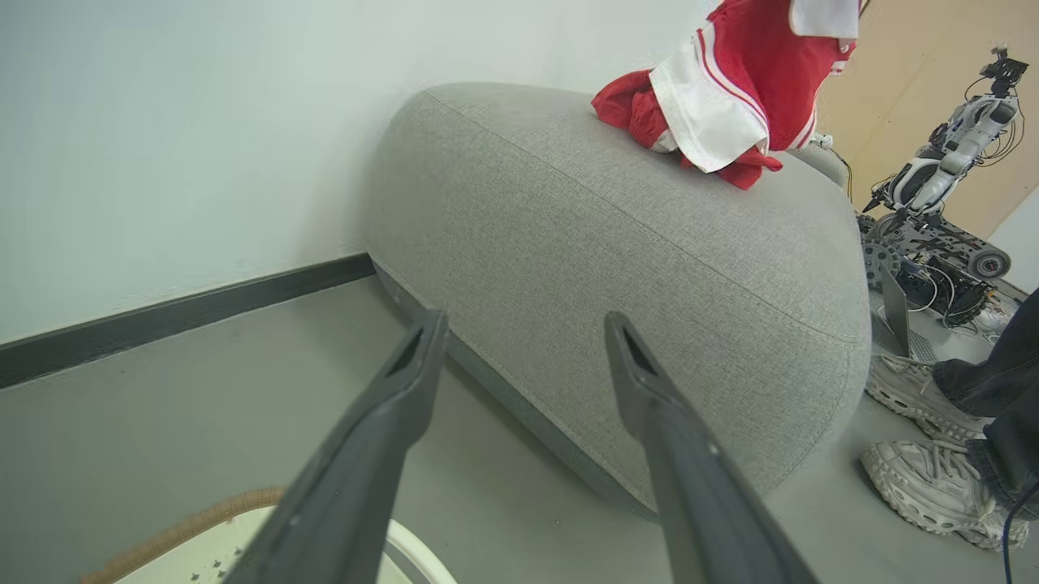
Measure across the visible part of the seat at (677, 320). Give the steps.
Actual size ~ 54.0 cm
Opposite edges: (359, 222), (864, 378)
Apparent size = sqrt((864 - 359)**2 + (378 - 222)**2) = 529 px
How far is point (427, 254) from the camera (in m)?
0.44
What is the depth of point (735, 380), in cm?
29.8
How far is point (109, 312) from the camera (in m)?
0.39
